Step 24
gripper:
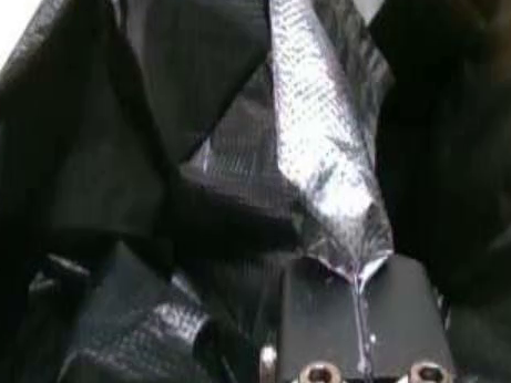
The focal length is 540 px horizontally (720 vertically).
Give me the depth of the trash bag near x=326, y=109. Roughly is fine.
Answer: approximately 0.10m
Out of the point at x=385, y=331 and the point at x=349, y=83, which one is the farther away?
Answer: the point at x=349, y=83
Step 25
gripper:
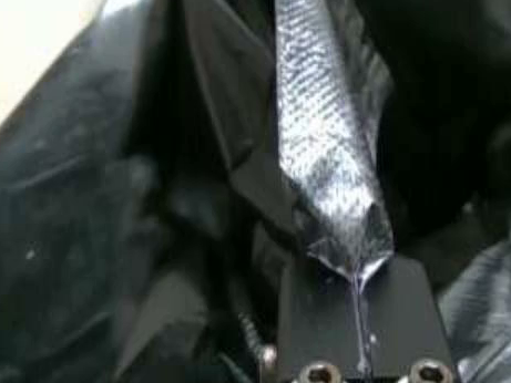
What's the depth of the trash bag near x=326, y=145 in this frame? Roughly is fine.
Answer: approximately 0.14m
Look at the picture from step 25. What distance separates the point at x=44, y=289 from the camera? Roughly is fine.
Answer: approximately 0.22m
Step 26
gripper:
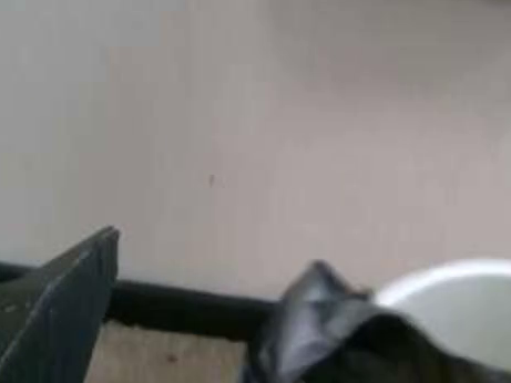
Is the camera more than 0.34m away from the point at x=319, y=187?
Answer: yes
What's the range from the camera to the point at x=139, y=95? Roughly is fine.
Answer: approximately 0.51m
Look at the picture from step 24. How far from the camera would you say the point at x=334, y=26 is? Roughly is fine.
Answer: approximately 0.11m
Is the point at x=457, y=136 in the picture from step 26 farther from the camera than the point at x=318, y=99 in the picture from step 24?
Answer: yes
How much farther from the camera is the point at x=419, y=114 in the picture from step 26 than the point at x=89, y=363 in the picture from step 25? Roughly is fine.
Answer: 0.28m
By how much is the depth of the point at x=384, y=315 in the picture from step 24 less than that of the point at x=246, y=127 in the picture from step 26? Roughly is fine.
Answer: 0.43m
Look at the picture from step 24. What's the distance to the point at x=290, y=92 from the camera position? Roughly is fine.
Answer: approximately 0.10m
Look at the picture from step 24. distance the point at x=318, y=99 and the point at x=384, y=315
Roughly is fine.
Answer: approximately 0.03m
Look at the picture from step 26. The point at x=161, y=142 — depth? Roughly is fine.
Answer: approximately 0.53m
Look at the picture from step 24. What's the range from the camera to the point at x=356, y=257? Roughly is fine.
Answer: approximately 0.09m
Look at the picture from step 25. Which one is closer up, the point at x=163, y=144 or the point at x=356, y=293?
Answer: the point at x=356, y=293
